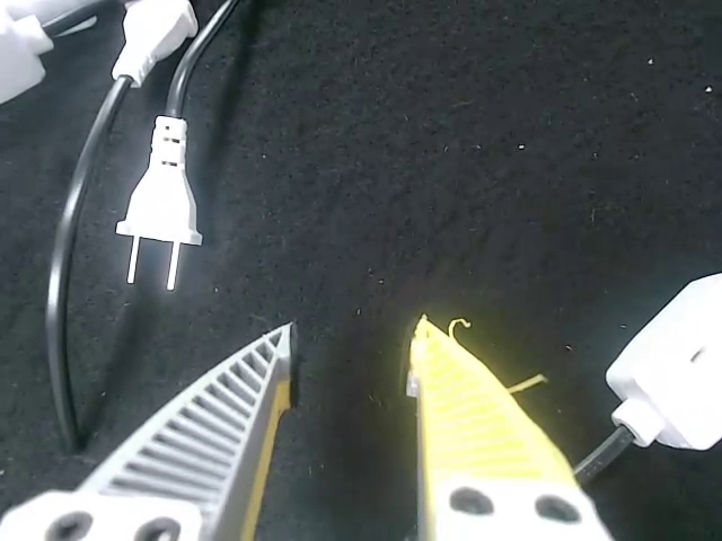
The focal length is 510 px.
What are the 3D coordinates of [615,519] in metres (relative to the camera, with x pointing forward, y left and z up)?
(0.146, -0.076, -0.073)

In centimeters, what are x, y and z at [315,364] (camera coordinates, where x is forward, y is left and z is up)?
(15.7, 1.0, -3.1)

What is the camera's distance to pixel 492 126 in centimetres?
18.1

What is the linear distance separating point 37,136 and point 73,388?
8.6 cm

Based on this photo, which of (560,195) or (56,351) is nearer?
(56,351)

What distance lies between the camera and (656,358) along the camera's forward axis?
142mm

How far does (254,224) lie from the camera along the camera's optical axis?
169 mm

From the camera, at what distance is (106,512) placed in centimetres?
6.8

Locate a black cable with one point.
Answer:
(163, 207)

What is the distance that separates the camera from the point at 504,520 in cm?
7.0

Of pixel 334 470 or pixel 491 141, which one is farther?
pixel 491 141

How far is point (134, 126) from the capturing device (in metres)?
0.178

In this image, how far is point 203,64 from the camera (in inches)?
7.36

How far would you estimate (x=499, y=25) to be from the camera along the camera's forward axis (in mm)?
194

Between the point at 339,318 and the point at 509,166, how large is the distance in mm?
79

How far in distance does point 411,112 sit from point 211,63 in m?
0.075

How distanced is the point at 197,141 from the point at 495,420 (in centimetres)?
13.6

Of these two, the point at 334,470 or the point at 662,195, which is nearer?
the point at 334,470
